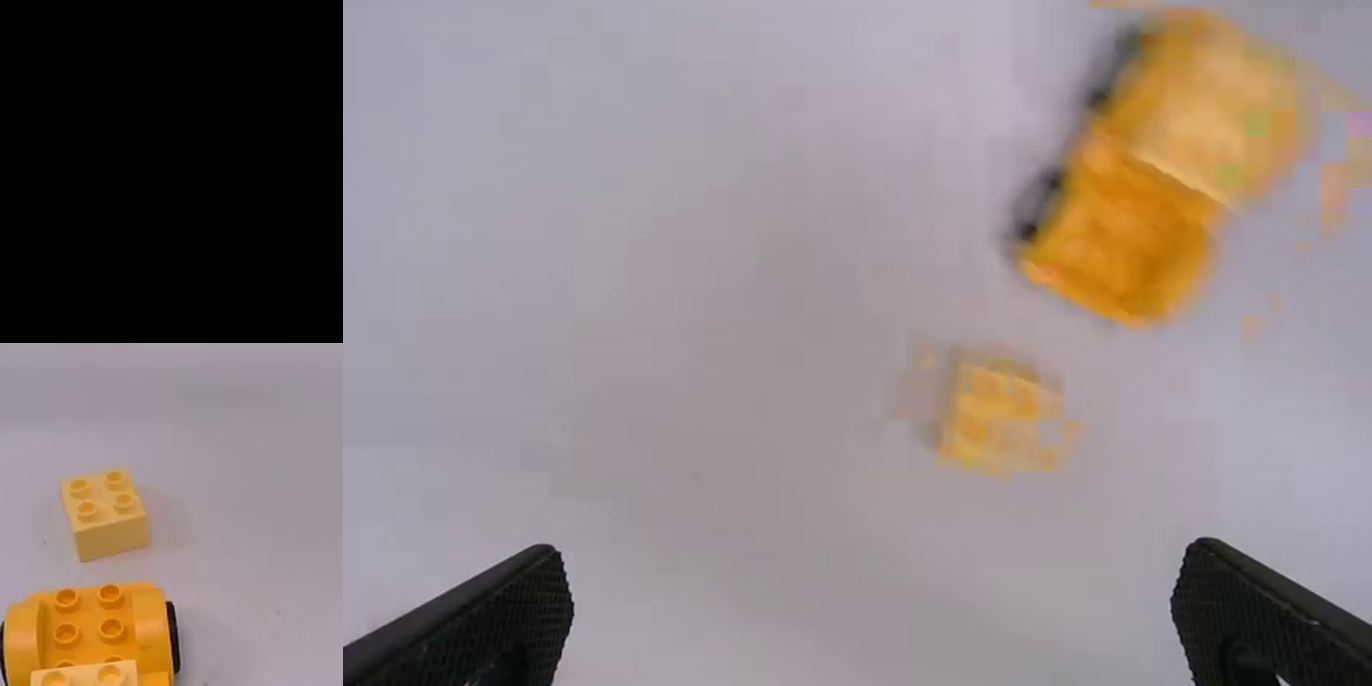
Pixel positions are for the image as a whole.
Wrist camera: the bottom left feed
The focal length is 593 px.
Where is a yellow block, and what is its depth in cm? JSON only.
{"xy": [108, 515], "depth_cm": 25.4}
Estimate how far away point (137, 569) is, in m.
0.258
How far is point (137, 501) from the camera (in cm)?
25.9
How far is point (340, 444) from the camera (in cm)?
31.7
